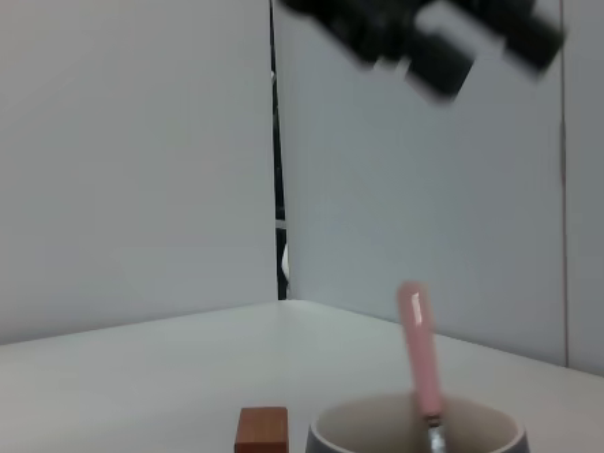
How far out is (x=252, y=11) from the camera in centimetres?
96.5

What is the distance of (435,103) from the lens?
788 mm

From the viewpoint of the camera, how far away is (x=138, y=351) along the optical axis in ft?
2.599

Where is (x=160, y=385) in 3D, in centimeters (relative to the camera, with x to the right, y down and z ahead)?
(-11.6, 13.1, 67.6)

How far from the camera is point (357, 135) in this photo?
889 millimetres

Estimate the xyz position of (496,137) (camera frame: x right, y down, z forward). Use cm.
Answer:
(17.1, -7.9, 73.6)

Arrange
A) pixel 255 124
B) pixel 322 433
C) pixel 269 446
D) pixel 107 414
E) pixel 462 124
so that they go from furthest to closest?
pixel 255 124, pixel 462 124, pixel 107 414, pixel 269 446, pixel 322 433

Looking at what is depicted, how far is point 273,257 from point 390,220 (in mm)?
197

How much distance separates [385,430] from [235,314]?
0.605 metres

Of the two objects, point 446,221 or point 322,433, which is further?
point 446,221

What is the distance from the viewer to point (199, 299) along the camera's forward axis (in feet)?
3.158

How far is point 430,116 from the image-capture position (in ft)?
2.619

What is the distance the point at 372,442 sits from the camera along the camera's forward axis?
353 millimetres

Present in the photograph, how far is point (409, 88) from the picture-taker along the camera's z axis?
2.667 ft

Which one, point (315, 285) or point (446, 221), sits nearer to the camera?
point (446, 221)

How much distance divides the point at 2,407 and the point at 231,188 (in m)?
0.414

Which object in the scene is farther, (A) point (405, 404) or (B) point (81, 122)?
(B) point (81, 122)

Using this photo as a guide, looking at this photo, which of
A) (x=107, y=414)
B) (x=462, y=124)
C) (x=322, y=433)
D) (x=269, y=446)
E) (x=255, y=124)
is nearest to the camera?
(x=322, y=433)

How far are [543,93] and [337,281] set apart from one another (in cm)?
35.1

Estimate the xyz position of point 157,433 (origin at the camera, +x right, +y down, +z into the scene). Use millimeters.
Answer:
(-99, 142, 565)

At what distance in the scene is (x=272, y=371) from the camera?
0.711m

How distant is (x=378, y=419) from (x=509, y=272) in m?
0.418

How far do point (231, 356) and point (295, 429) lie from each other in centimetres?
20.4
